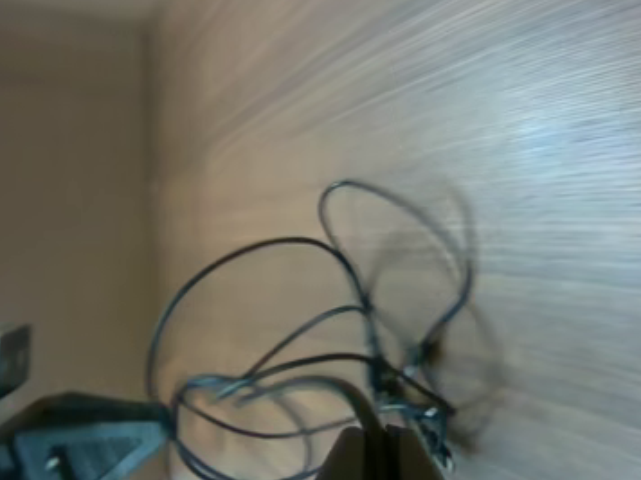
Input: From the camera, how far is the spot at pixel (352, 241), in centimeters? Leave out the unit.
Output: 45.8
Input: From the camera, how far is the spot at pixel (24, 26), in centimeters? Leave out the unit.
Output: 95.0
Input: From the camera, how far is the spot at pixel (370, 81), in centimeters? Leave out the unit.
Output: 42.7
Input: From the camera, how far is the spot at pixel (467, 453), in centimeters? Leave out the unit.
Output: 35.2
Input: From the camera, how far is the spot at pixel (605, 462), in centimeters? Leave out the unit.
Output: 26.5
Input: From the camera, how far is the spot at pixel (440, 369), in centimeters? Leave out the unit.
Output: 37.1
